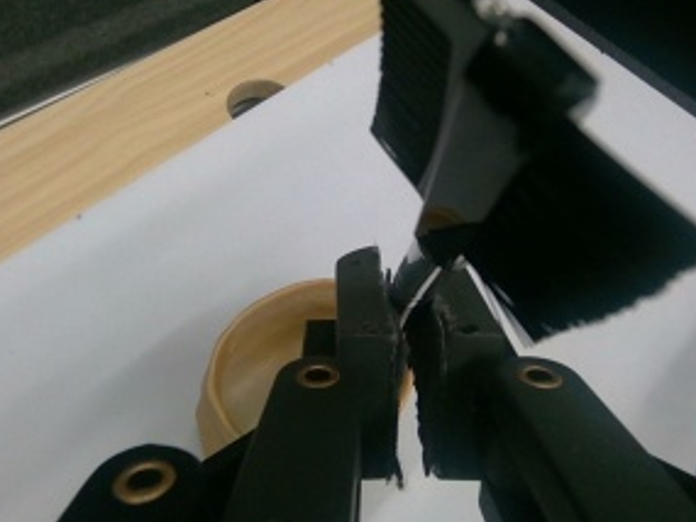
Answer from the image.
Does the gap between the lens and the spot at (x=86, y=159) exceed 400 mm? Answer yes or no. Answer: no
Does the gap between the lens and the cup at (x=247, y=345) exceed 340 mm? Answer yes or no. Answer: no
Does the gap between the lens and the spot at (x=147, y=23) exceed 700 mm? Answer yes or no. Answer: yes
Does the gap between the lens and the spot at (x=123, y=267) exceed 400 mm? Answer yes or no. Answer: no
Does the gap between the lens and the spot at (x=247, y=318) exceed 300 mm? Answer yes or no. Answer: no
Does the gap between the lens and the spot at (x=67, y=296) exceed 180 mm? Answer yes or no. Answer: yes
What's the depth to the spot at (x=206, y=10)? Answer: 1289 mm
